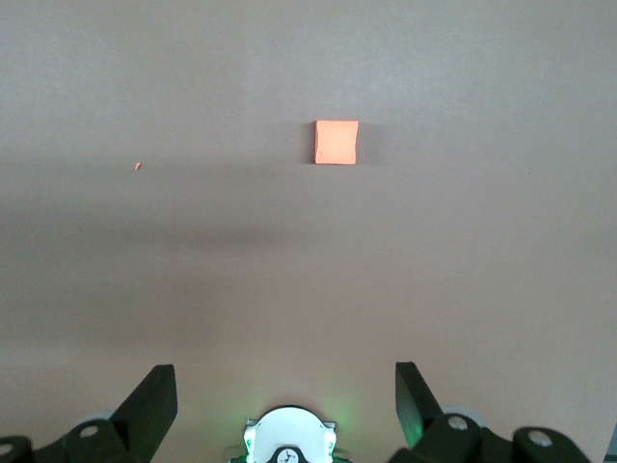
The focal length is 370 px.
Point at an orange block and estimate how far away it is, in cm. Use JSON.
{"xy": [335, 135], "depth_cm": 56.6}
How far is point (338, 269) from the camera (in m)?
0.665
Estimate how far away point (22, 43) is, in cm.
55.5
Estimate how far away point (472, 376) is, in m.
0.733
